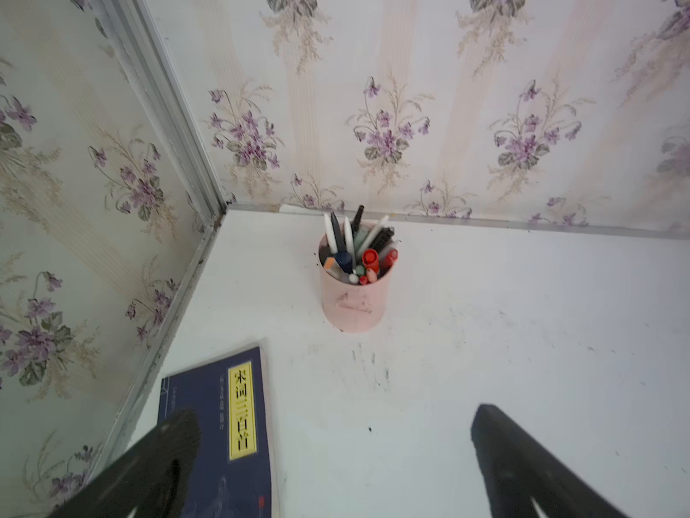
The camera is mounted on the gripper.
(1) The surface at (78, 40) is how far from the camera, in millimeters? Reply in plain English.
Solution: The surface at (78, 40) is at a depth of 299 mm.
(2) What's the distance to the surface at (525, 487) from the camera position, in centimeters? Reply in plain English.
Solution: The distance from the camera to the surface at (525, 487) is 7.2 cm.
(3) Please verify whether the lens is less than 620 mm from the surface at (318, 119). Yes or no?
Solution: yes
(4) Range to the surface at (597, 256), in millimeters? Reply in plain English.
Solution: Looking through the camera, the surface at (597, 256) is about 478 mm away.
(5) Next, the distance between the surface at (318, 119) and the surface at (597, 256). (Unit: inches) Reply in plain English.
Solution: The distance from the surface at (318, 119) to the surface at (597, 256) is 19.2 in.
